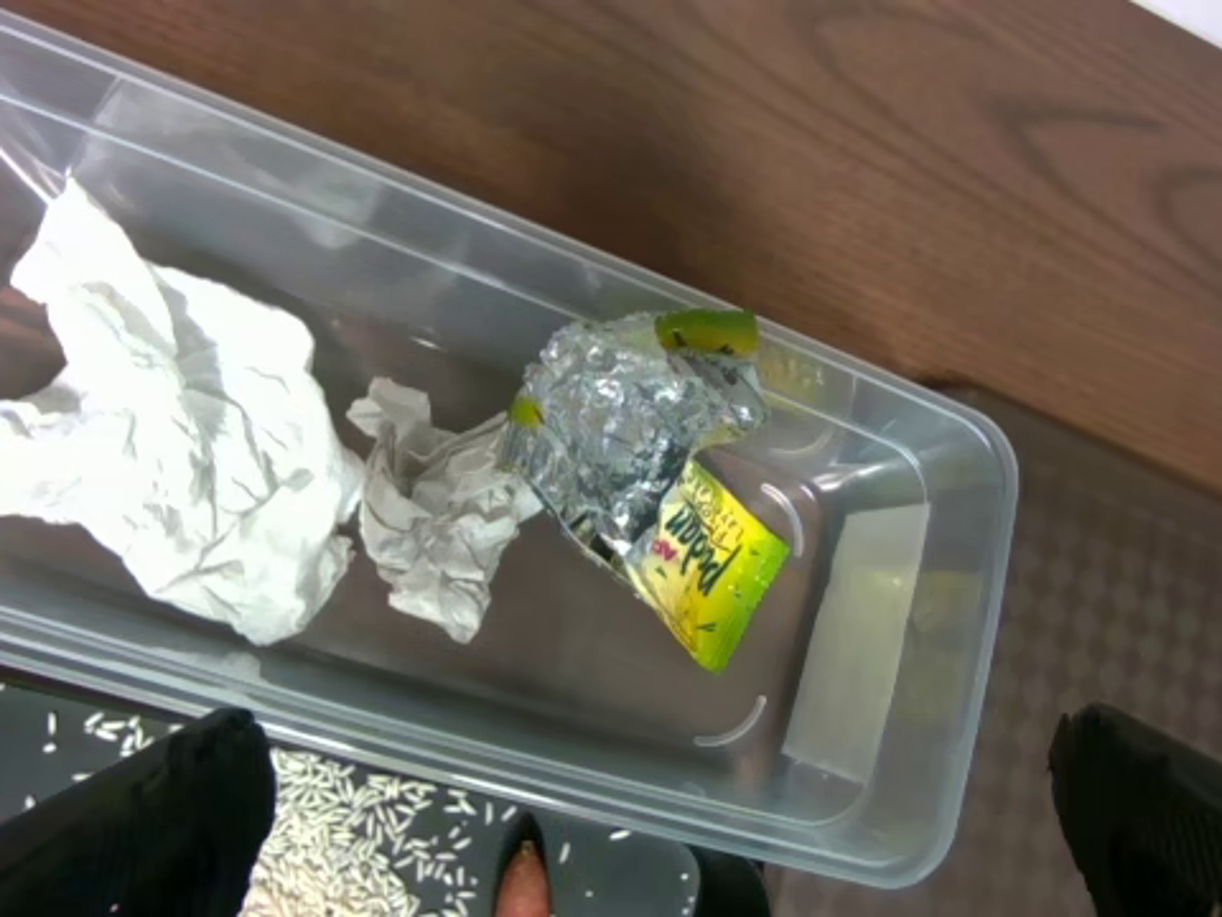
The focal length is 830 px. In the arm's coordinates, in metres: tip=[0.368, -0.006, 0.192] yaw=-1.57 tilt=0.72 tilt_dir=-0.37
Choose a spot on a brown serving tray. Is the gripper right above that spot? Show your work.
Brown serving tray: at (1187, 615)
Spot straight below the gripper: (478, 670)
Error right in the picture ≈ 0.312 m
Error up in the picture ≈ 0.022 m
Picture right, in the arm's axes = (cos(yaw), sin(yaw)) = (cos(-1.57), sin(-1.57)) = (0.001, -1.000)
Picture up, in the arm's axes = (-sin(yaw), cos(yaw)) = (1.000, 0.001)
Move = error right × picture right + error up × picture up = 0.312 × (0.001, -1.000) + 0.022 × (1.000, 0.001) = (0.022, -0.312) m
Goal = tip + move = (0.368, -0.006) + (0.022, -0.312) = (0.390, -0.318) m
Distance to move = √(0.022² + (-0.312)²) = 0.313 m
Lined up (within 0.02 m)? 0.313 ≥ 0.02, so no
